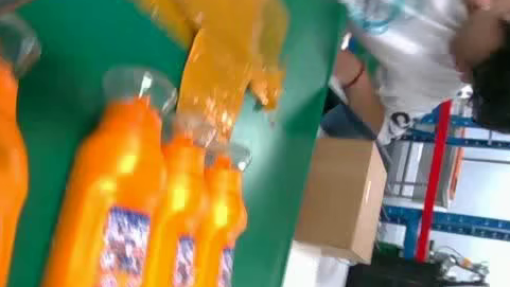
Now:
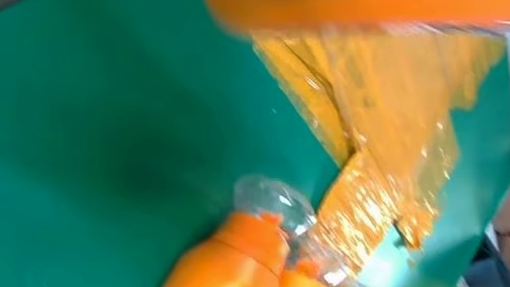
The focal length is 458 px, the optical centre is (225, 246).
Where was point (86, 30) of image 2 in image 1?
out of view
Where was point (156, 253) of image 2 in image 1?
[54, 154]
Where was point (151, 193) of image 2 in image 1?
[33, 102]
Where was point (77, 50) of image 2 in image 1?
out of view
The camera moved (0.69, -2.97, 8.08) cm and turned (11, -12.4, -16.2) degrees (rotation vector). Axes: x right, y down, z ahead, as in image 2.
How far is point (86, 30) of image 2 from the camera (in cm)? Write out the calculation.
Same point in image 1: out of view, so can't triangulate
Estimated depth: about 23.1 cm
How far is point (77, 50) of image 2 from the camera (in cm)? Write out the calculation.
Same point in image 1: out of view, so can't triangulate
Estimated depth: about 23.2 cm
